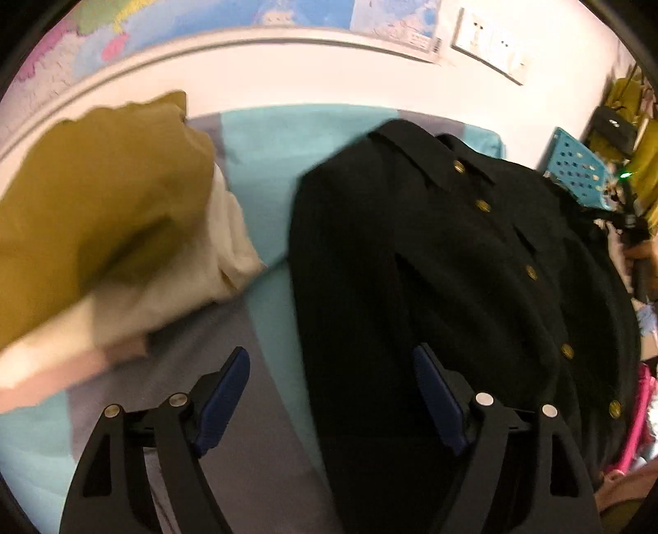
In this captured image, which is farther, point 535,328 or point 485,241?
point 485,241

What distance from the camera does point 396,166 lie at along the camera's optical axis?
235 millimetres

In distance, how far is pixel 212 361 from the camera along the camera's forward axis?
128 mm

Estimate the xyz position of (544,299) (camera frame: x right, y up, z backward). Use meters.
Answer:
(0.215, -0.020, -0.185)

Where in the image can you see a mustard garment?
(95, 197)

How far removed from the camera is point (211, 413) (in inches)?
2.59

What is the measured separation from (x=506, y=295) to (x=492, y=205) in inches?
5.24

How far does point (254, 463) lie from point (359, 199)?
19.3 cm

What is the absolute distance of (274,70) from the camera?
0.220 meters

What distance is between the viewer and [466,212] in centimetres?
23.0

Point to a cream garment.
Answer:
[230,247]

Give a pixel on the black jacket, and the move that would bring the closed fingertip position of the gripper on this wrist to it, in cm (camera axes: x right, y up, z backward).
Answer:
[432,255], offset (8.0, 5.4, -5.5)

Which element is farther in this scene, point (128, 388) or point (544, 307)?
point (544, 307)

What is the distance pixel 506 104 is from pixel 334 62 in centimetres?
41.5

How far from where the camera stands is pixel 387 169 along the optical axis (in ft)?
0.744

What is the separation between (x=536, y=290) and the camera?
7.49 inches

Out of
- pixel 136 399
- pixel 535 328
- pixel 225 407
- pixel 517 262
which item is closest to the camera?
pixel 225 407

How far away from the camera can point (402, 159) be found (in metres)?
0.246

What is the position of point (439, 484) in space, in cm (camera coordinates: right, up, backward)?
(5.9, -11.2, -9.4)

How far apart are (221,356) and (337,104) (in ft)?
1.068
